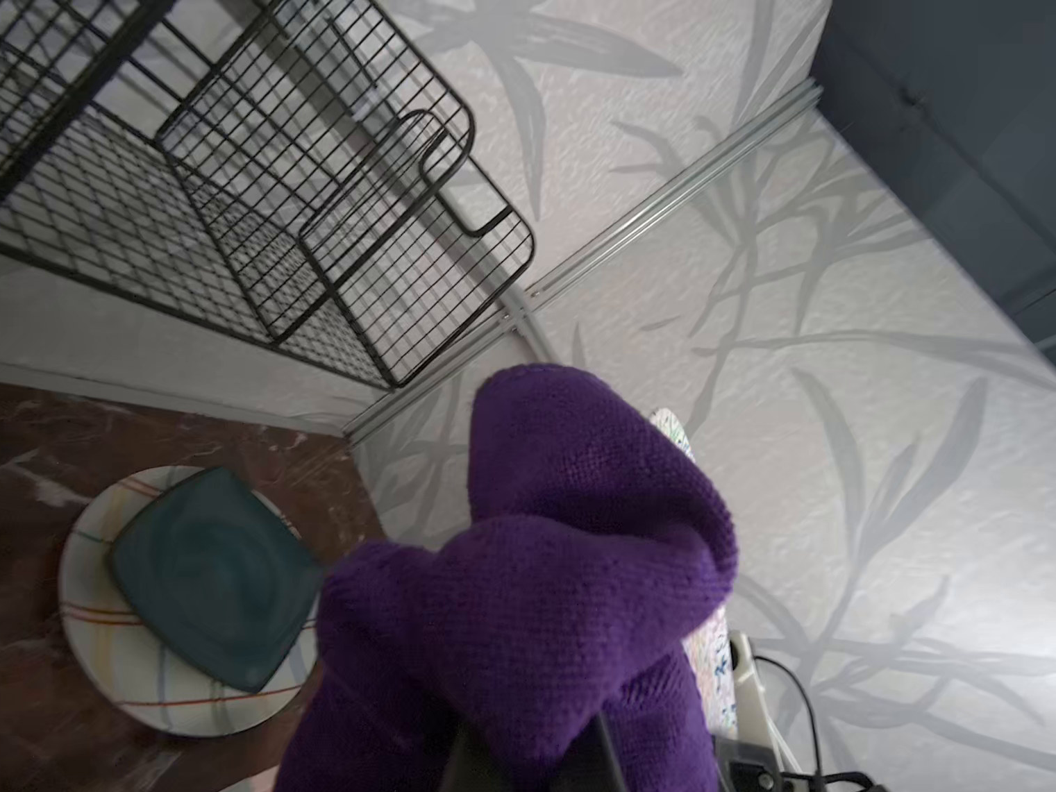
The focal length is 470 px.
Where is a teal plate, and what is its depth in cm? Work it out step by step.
Position in the image: (216, 577)
Endpoints: (146, 506), (290, 647)
Apparent span = √((290 - 146)² + (647 - 506)²) = 202 px
Real span ≈ 18.8 cm
Depth = focal length · real span / apparent span = 470 · 18.8 / 202 = 43.7 cm
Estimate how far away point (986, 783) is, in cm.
58.4
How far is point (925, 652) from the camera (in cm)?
62.0
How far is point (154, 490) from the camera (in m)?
0.465
